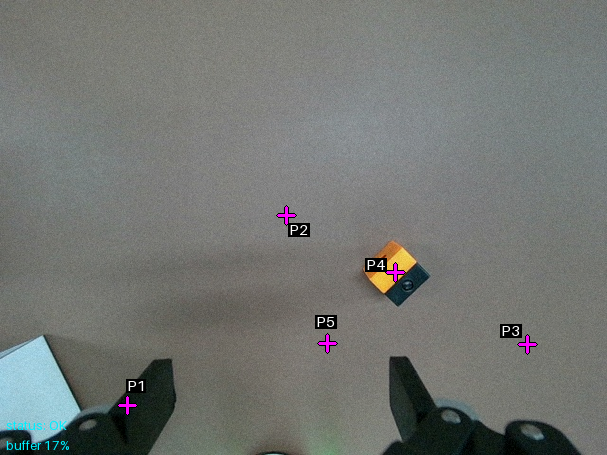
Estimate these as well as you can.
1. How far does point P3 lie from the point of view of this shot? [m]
0.661m
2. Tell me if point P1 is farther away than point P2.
no
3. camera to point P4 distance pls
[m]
0.563m
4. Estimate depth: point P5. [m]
0.663m
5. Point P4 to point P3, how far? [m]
0.318m
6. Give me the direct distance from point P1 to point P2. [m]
0.518m
